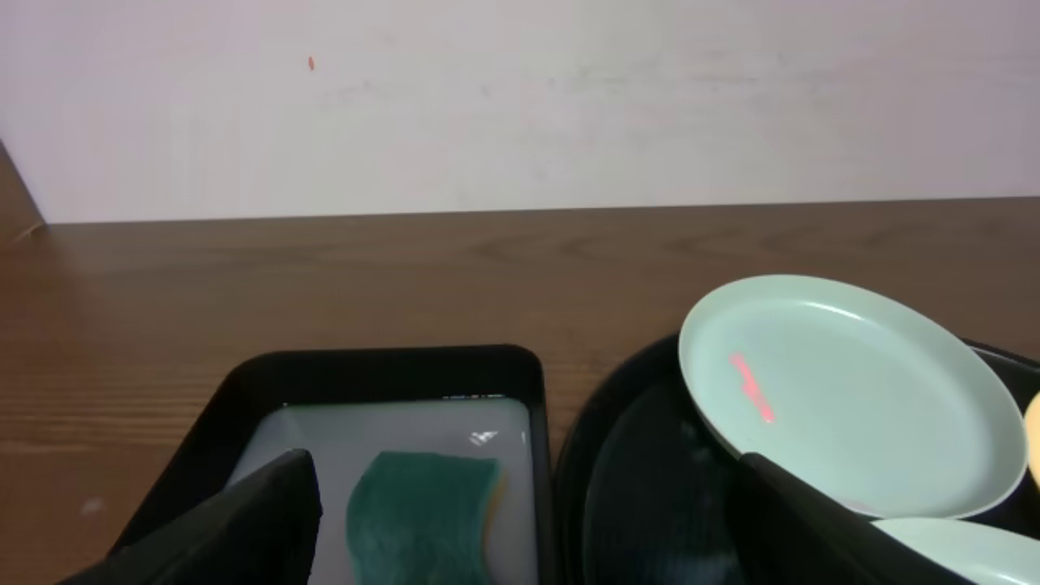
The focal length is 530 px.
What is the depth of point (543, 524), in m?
0.254
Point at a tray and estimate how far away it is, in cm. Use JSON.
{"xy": [644, 470], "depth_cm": 28.8}
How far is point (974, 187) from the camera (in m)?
0.595
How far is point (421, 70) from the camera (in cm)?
51.6
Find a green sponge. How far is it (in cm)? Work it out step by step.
Location: (424, 494)
Opposite edges: (346, 518), (486, 518)
Apparent size = 486 - 346 = 140 px
Physical size: about 6.4 cm
Distance = focal length * physical size / apparent size = 530 * 6.4 / 140 = 24.2 cm
